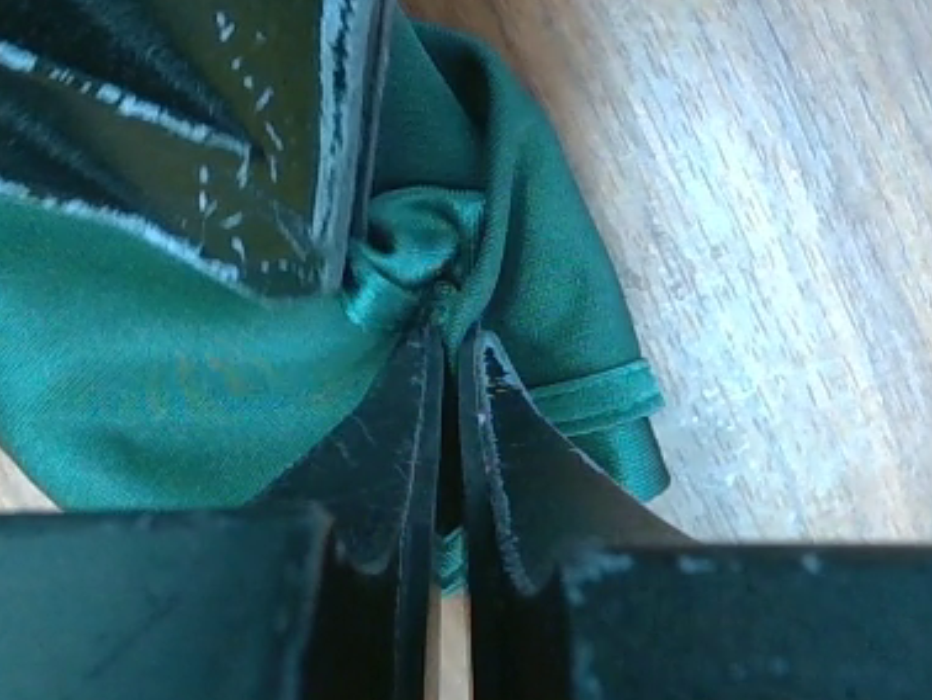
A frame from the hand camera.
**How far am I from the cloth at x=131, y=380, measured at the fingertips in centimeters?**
5.1 cm

